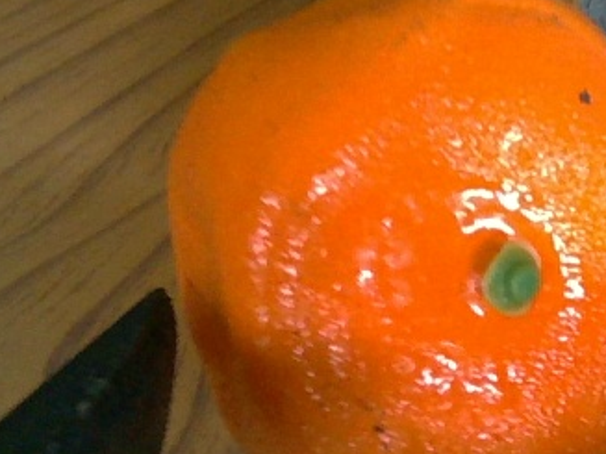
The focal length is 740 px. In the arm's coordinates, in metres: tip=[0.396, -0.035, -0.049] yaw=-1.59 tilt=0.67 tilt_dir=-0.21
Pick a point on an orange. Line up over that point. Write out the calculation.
Orange: at (432, 239)
Where the gripper would land: (422, 319)
Offset right in the image ≈ -0.005 m
Offset up in the image ≈ 0.009 m
Image right, in the arm's axes = (cos(yaw), sin(yaw)) = (cos(-1.59), sin(-1.59)) = (-0.019, -1.000)
Image up, in the arm's axes = (-sin(yaw), cos(yaw)) = (1.000, -0.019)
Move = offset right × image right + offset up × image up = -0.005 × (-0.019, -1.000) + 0.009 × (1.000, -0.019) = (0.009, 0.005) m
Target = tip + move = (0.396, -0.035) + (0.009, 0.005) = (0.405, -0.030) m
Distance to move = √(0.009² + 0.005²) = 0.010 m
Already lined up (within 0.02 m)? 0.010 < 0.02, so yes
